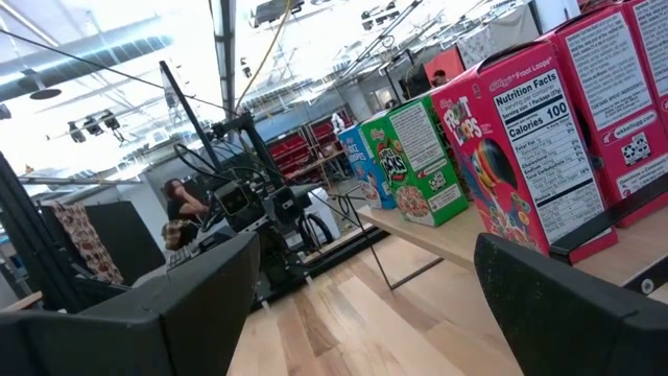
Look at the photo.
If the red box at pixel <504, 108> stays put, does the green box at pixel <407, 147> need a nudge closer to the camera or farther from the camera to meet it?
closer

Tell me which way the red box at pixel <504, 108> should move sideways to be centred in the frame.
left

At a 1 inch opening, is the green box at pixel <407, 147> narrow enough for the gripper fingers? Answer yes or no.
no

